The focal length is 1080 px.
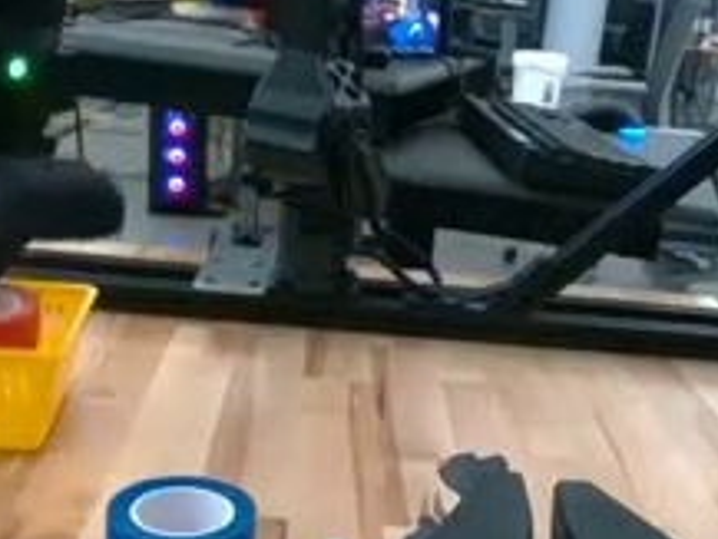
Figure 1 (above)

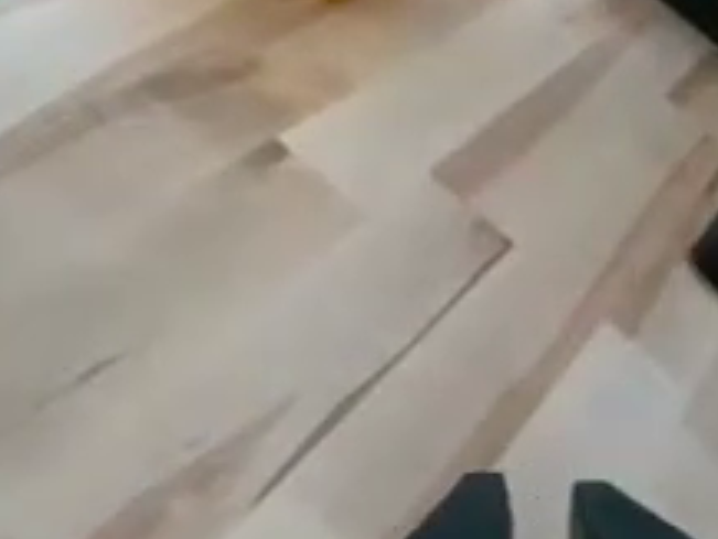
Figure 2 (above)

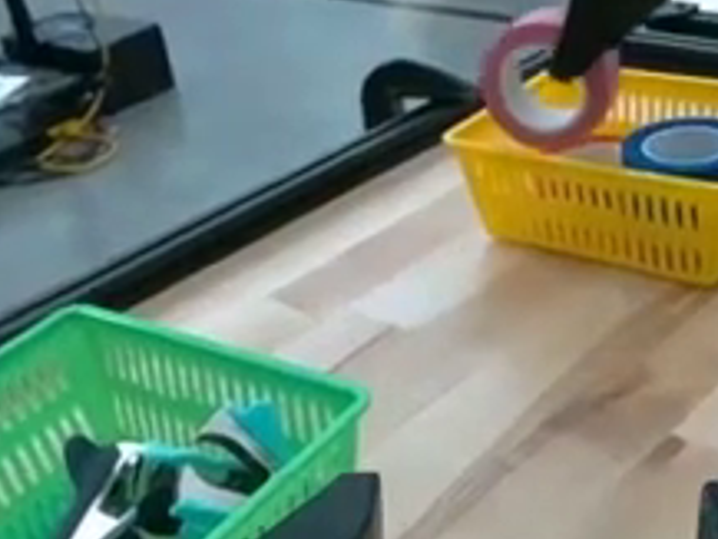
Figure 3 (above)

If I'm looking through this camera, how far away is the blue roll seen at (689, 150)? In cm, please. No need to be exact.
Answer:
58cm
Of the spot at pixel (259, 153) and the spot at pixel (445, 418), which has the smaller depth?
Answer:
The spot at pixel (445, 418)
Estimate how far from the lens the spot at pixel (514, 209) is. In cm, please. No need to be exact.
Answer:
63cm
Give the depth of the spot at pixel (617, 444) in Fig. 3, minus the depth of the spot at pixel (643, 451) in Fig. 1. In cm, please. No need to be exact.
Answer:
-23cm
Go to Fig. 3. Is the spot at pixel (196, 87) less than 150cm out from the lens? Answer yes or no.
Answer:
No
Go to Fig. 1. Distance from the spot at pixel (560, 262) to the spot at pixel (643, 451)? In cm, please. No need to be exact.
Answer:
23cm
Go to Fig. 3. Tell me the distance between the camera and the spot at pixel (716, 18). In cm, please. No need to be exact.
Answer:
92cm
